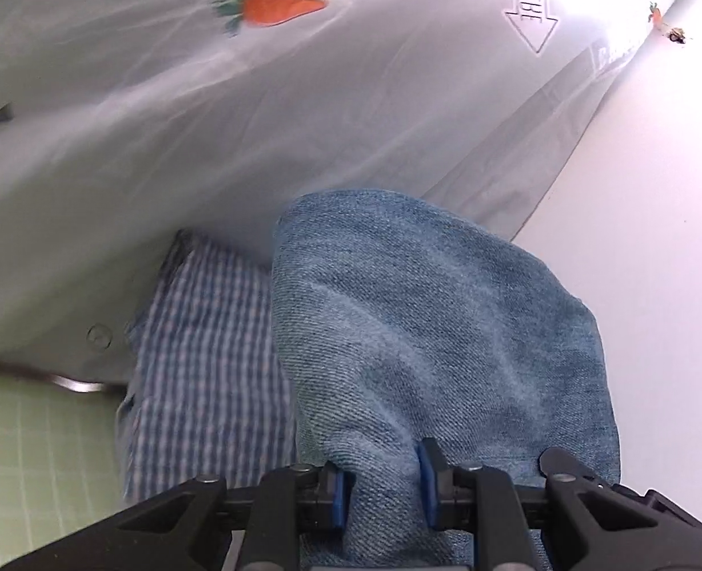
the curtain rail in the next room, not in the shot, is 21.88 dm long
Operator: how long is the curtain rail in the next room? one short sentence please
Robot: the curtain rail is 21.88 dm long.
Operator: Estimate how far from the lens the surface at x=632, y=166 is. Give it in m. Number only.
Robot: 0.413
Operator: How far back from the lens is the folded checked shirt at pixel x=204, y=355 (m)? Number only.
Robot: 0.324
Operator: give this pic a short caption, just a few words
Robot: gripper holding blue denim cloth
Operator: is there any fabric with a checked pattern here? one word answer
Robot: yes
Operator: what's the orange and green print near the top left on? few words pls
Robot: on the pale plastic material
